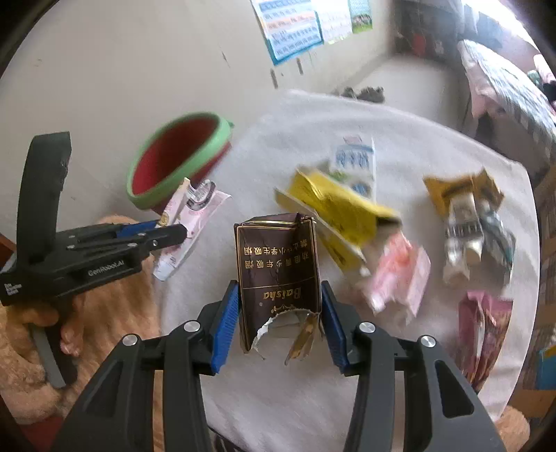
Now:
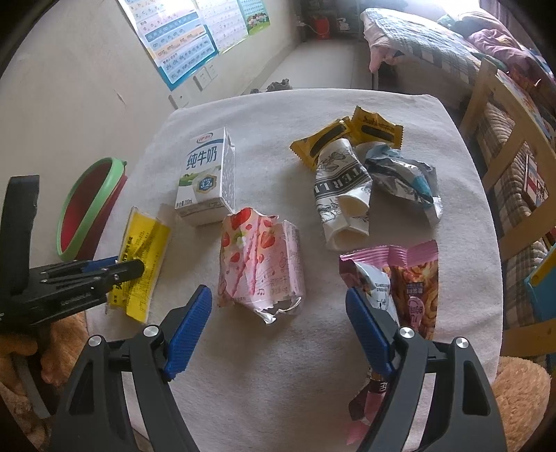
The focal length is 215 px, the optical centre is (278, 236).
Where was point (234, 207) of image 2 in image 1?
hidden
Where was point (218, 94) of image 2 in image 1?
[315, 83]
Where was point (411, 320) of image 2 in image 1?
[485, 351]
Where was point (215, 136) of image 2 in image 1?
[363, 141]
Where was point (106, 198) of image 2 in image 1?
[210, 155]
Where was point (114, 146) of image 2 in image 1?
[207, 101]
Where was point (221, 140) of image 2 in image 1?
[371, 149]
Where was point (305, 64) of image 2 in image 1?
[399, 77]
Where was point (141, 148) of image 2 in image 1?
[233, 112]
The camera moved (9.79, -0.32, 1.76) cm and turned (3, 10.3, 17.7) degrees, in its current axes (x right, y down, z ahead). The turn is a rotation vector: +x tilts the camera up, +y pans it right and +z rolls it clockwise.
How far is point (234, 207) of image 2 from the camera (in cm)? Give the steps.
Same point in image 1: hidden, so can't triangulate
Depth by eye ≈ 22.1 cm
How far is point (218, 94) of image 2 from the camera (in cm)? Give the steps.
Same point in image 1: (315, 83)
Lens distortion: too large to triangulate
Depth by eye ≈ 87.1 cm
